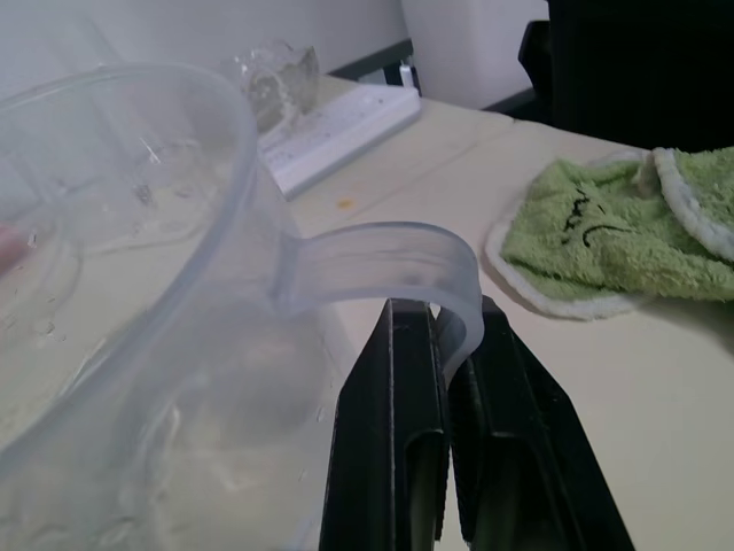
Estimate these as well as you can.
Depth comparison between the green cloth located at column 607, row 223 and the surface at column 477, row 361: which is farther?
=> green cloth located at column 607, row 223
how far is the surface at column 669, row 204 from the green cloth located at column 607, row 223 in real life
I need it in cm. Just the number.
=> 2.8
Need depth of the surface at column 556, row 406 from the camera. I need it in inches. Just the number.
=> 2.5
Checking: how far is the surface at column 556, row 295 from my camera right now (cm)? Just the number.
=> 22.3
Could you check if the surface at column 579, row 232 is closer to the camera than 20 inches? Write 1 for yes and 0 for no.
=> 1
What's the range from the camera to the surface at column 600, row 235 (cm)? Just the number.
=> 21.9
